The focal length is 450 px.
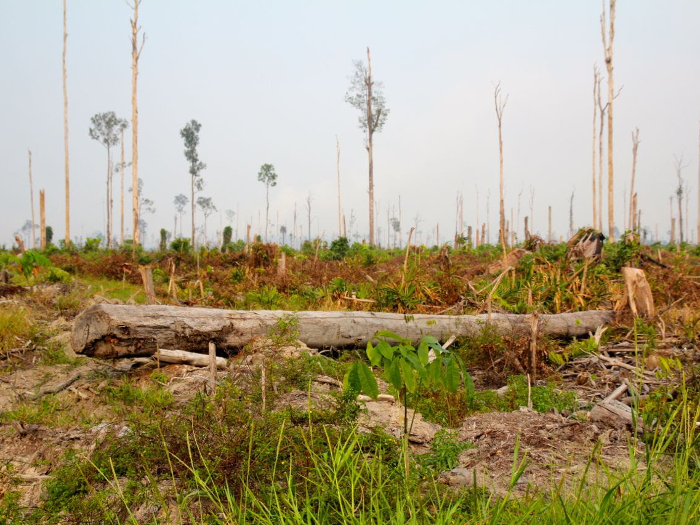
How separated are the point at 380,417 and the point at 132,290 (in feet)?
25.0

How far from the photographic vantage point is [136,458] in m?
2.85

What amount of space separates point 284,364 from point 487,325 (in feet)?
9.87

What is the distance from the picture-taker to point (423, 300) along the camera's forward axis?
7.87 m

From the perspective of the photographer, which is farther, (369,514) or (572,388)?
(572,388)

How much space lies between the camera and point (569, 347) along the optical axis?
6.20 m

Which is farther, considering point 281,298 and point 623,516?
point 281,298

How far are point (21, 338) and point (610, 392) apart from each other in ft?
24.4

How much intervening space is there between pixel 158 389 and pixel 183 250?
9.91 meters

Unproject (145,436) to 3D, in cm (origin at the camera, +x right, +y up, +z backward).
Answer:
(-132, -113, -291)

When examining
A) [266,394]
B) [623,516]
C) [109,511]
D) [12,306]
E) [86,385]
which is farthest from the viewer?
[12,306]

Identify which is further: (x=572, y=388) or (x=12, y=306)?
(x=12, y=306)

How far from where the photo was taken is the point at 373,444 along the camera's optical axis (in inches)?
123

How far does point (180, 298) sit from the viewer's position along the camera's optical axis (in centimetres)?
814

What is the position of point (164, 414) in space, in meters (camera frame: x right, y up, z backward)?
(-1.42, -1.16, -3.43)

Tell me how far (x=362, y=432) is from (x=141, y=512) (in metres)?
1.46

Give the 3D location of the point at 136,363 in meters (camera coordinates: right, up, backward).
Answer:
(-2.61, -1.23, -5.49)

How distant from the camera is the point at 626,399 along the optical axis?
4.62 m

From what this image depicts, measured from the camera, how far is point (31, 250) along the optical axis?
29.9 feet

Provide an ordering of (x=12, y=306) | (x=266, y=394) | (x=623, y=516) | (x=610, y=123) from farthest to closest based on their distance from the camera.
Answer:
(x=610, y=123) → (x=12, y=306) → (x=266, y=394) → (x=623, y=516)

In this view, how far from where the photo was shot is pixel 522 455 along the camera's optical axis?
11.1 ft

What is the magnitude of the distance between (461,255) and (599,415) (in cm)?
1220

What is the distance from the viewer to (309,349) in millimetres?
5644
